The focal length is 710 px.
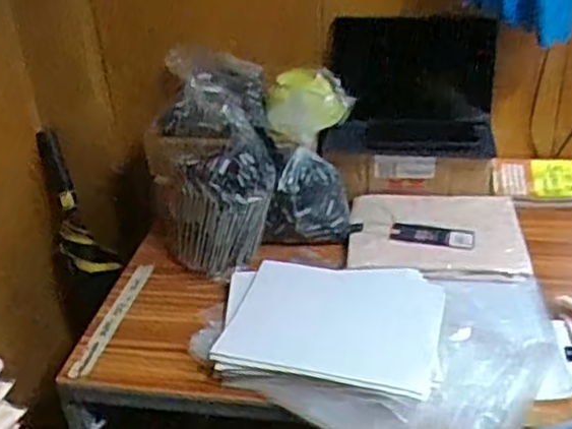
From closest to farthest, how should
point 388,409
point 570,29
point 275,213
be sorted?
1. point 388,409
2. point 275,213
3. point 570,29

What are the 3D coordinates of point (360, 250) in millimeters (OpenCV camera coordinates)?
(109, 53, 1053)

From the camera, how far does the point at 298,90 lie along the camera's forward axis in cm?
111.2

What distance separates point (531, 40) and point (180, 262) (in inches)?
25.21

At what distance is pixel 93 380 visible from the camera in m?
0.862

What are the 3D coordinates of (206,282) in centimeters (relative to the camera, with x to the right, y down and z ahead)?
(-11.2, 9.6, 101.2)

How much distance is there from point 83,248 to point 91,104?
0.259 meters

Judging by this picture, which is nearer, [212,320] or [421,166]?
[212,320]

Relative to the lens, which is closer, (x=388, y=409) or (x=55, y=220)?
(x=388, y=409)

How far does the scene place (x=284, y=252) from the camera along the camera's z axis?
107.5cm

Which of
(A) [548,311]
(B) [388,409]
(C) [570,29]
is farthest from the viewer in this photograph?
(C) [570,29]

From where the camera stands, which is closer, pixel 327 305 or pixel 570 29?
pixel 327 305

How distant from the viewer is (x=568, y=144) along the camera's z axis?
1.266 metres

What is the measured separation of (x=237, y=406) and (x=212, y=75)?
0.531 metres

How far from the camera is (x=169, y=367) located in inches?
34.43

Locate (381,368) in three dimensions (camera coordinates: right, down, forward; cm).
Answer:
(13.3, 21.5, 99.9)

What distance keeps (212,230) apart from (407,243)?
0.289 meters

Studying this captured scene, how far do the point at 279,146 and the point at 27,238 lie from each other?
1.492 feet

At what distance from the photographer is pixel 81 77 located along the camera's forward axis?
47.05 inches

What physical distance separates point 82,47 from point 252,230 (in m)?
0.436

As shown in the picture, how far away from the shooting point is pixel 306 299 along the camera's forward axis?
1008 millimetres

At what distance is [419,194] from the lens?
46.00 inches

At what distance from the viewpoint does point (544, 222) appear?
1138mm
